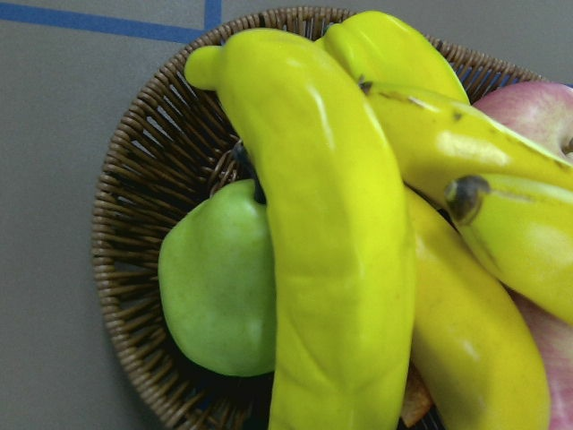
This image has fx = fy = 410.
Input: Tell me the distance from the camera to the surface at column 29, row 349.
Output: 0.190 m
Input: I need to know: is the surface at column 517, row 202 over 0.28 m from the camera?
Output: no
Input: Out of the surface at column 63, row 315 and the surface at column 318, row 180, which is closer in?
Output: the surface at column 318, row 180
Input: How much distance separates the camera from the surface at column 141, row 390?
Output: 0.163 m
